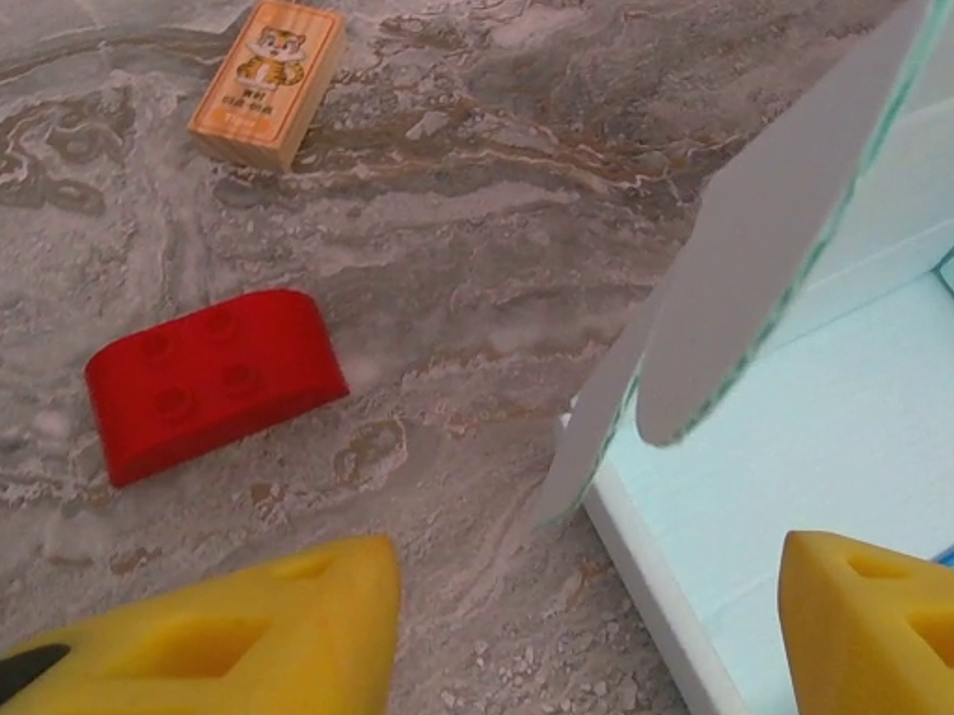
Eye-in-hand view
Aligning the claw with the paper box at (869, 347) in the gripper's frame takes 9.2 centimetres right and 4.3 centimetres down.
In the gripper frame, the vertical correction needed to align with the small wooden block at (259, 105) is 2.9 centimetres up.
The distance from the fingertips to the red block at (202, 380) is 13.7 centimetres.
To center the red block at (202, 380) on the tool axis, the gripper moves 9.9 centimetres left and 2.7 centimetres down.
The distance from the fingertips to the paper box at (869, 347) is 17.2 centimetres.
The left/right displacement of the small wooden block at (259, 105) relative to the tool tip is 10.4 centimetres left.
